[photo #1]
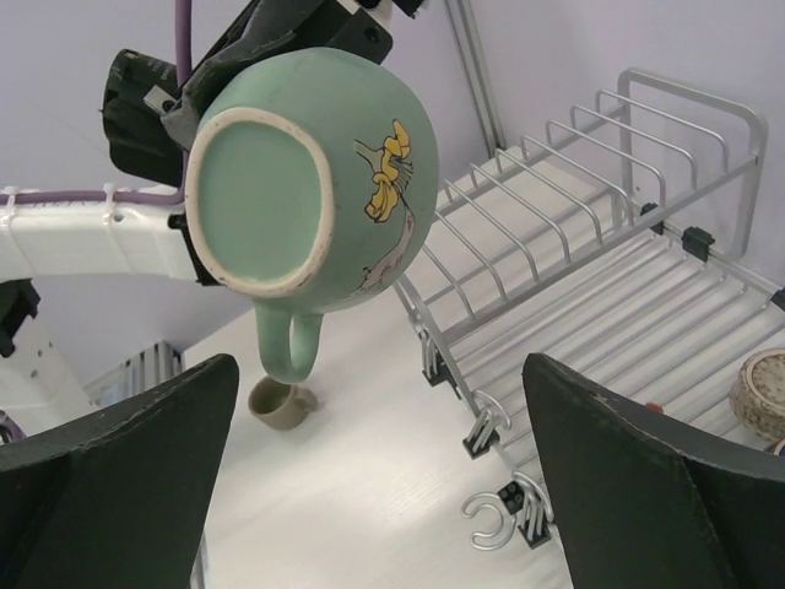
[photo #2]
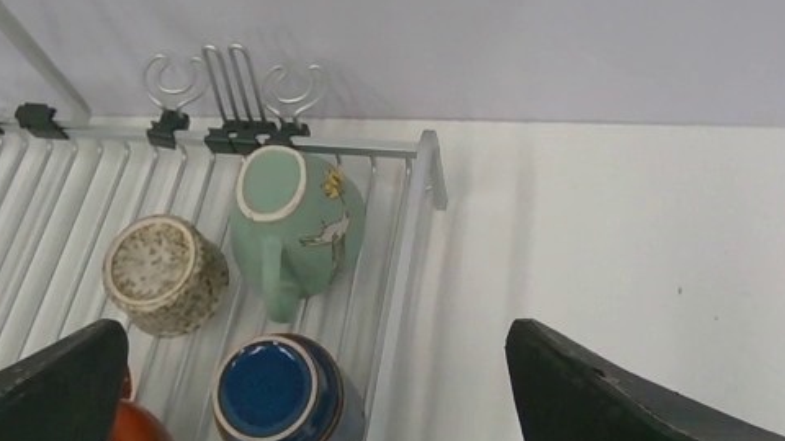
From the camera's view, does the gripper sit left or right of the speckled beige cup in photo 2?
Right.
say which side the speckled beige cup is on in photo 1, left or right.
Right.
